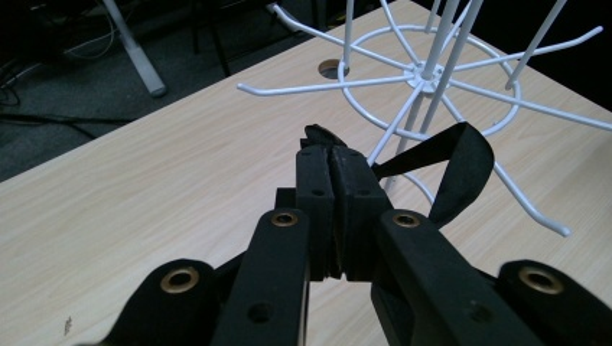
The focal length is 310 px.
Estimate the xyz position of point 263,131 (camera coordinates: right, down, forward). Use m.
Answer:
(-0.058, -0.056, 0.427)

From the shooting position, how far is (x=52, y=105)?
52.97 inches

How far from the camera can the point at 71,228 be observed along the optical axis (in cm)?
35.3

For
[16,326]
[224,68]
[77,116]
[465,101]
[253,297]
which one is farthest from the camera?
[77,116]

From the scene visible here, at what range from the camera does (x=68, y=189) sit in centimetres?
38.1

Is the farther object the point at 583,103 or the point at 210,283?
the point at 583,103

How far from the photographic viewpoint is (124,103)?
1.347m

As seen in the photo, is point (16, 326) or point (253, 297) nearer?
point (253, 297)

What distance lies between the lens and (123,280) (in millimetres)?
321

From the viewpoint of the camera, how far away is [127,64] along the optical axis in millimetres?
1484

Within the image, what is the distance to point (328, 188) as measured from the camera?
0.297 ft

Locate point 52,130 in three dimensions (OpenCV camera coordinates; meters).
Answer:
(-1.039, -0.176, 1.273)

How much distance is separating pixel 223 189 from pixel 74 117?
4.246ft

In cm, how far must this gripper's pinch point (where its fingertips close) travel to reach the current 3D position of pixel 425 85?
10.1

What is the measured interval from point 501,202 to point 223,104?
0.386 metres

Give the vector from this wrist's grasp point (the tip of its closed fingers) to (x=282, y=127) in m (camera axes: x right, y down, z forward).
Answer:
(-0.043, -0.065, 0.319)

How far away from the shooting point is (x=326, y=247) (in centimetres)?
8.8

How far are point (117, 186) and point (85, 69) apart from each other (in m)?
1.444

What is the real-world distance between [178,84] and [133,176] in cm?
113.9

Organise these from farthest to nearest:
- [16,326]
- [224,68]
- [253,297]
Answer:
[224,68] → [16,326] → [253,297]

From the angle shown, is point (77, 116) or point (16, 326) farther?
point (77, 116)

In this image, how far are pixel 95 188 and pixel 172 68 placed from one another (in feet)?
4.075

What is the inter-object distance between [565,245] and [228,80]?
48.2cm

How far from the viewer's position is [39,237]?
1.143 feet

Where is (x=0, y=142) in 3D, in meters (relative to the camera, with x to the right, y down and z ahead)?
(-1.218, -0.125, 1.242)

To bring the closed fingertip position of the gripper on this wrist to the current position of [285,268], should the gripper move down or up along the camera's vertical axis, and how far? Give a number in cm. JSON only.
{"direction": "down", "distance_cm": 1.7}

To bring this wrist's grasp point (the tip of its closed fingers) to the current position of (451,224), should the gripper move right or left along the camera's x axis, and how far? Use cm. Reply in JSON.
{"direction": "right", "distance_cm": 15.2}
